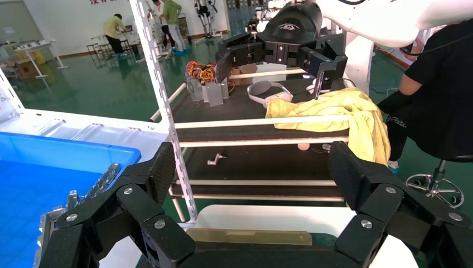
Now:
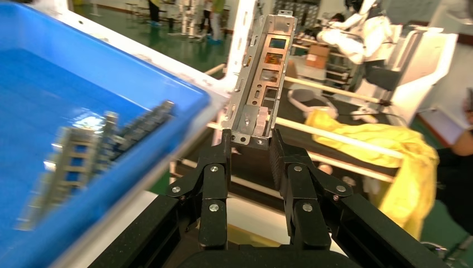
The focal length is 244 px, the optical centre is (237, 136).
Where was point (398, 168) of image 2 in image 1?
[349, 128]
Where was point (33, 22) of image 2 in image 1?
[0, 140]
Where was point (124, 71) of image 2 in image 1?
[77, 153]
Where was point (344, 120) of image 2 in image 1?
[300, 99]
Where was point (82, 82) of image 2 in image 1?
[52, 171]
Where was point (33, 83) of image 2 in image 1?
[16, 187]
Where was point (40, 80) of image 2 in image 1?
[20, 182]
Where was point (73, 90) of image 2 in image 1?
[46, 180]
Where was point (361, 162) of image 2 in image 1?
[319, 133]
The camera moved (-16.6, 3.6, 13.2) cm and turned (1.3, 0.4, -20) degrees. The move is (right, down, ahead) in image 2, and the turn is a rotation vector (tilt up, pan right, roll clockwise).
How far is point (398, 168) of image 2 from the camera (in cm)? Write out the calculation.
Match in image 1: (349, 128)
Lens distortion: small
Corrected for the turn = (349, 128) rotated by (-1.3, -0.4, 20) degrees = (342, 172)
Parallax in x = 342 - 398 = -56 px
Pixels from centre = 342 - 237 = 105 px
Depth = (focal length * move right - pixels from centre * move ahead) / parallax = (244 * (-16.6) - 105 * 13.2) / (-56) = (-4050.4 - 1386) / (-56) = -5436.4 / (-56) = 97.1 cm
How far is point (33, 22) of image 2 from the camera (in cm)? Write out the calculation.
Match in image 1: (0, 140)
Lens distortion: small
Corrected for the turn = (0, 140) rotated by (-1.3, -0.4, 20) degrees = (10, 64)
Parallax in y = 64 - 22 = 42 px
Pixels from centre = 64 - 136 = -72 px
Depth = (focal length * move down - pixels from centre * move ahead) / parallax = (244 * 3.6 - (-72) * 13.2) / 42 = (878.4 - (-950.4)) / 42 = 1828.8 / 42 = 43.5 cm
